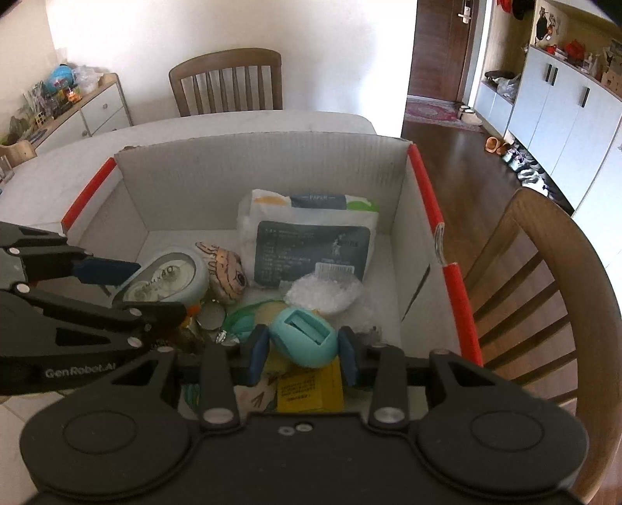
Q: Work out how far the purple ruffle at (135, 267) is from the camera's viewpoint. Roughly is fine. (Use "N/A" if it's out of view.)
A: N/A
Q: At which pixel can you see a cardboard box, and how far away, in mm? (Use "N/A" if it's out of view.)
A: (256, 164), 233 mm
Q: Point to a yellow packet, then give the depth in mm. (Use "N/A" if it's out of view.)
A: (309, 384), 155 mm
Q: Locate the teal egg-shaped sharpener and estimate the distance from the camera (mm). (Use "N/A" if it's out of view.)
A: (303, 337), 135 mm
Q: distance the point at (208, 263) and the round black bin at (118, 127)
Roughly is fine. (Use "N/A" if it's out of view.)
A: N/A
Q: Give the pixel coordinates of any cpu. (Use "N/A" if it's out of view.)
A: N/A
